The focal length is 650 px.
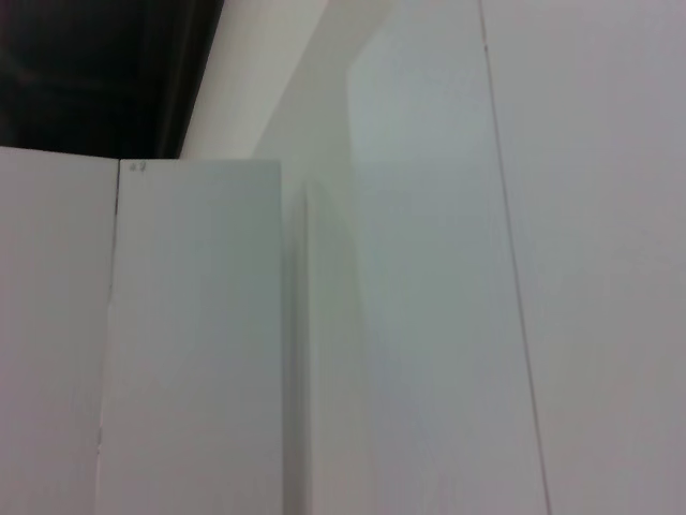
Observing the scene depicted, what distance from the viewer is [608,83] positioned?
55.6 cm

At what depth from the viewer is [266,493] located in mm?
1308

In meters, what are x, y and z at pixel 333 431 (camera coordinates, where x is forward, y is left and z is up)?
(1.082, 0.028, -0.287)

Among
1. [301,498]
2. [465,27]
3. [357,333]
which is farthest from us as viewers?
[301,498]

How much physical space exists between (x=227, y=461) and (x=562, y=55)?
103.3cm

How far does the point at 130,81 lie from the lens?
403.1cm

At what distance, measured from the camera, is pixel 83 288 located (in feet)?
4.612

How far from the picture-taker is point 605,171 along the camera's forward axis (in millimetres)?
552

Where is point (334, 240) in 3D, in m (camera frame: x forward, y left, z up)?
(1.128, 0.027, 0.032)

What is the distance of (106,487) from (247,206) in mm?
653

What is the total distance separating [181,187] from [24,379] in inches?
20.58

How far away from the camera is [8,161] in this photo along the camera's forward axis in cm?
147.4

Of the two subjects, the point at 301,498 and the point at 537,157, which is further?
the point at 301,498

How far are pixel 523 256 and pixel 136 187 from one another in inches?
43.39

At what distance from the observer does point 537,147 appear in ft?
2.073

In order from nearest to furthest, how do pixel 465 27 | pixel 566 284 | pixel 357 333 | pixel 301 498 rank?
pixel 566 284, pixel 465 27, pixel 357 333, pixel 301 498

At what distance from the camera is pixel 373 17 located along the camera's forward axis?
103.0 cm

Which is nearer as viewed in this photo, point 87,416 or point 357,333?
point 357,333

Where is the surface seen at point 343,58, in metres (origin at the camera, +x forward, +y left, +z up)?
(1.144, 0.013, 0.353)

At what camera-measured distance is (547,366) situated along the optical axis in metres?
0.599

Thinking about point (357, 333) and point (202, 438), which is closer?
point (357, 333)

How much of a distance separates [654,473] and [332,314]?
0.684 m

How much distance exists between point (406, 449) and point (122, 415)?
0.744 m
